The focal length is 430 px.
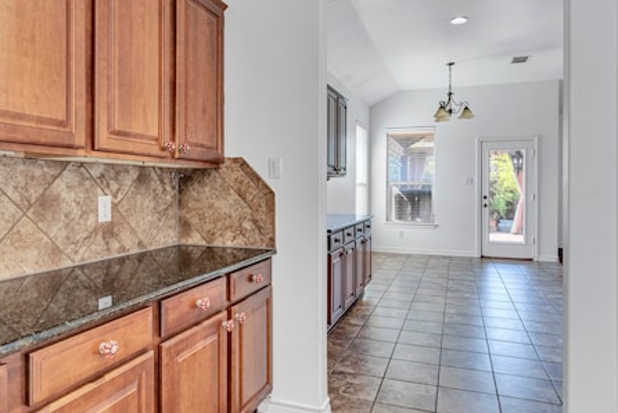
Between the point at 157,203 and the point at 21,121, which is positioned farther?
the point at 157,203

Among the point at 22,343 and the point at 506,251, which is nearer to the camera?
the point at 22,343

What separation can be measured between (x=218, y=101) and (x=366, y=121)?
560 cm

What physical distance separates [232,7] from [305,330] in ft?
6.03

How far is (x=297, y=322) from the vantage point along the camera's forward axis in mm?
2351

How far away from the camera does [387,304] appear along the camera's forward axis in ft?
15.1

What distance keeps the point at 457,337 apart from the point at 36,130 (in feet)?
11.1

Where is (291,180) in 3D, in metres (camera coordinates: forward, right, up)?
(2.32, -0.10, 0.14)

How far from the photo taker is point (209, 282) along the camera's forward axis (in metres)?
1.79

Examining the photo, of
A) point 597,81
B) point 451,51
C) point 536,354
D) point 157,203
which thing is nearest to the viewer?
point 597,81

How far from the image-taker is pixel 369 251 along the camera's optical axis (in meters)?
5.01

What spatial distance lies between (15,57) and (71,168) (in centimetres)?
68

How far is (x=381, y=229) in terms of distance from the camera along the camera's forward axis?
25.9 feet

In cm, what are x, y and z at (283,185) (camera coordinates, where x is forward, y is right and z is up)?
(234, -14, 12)

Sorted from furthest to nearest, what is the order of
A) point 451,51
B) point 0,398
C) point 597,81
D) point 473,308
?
point 451,51
point 473,308
point 597,81
point 0,398

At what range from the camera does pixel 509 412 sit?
2466 millimetres

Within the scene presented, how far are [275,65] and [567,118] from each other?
1434 millimetres

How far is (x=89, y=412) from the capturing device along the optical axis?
1.24 metres

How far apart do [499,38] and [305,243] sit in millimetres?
4035

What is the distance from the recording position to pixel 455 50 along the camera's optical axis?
17.7 ft

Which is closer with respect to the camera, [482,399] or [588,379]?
[588,379]

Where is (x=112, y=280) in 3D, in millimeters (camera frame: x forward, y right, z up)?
(1621, -749, -282)

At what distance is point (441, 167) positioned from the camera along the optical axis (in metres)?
7.54
